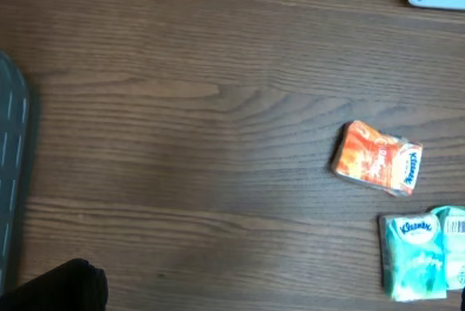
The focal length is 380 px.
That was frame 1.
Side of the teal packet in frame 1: right.
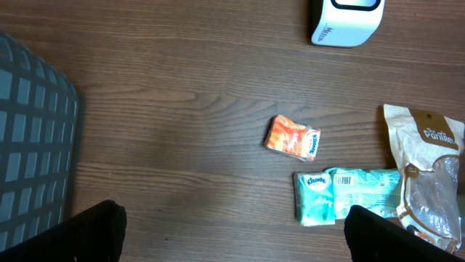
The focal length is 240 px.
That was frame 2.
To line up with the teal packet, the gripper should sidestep right.
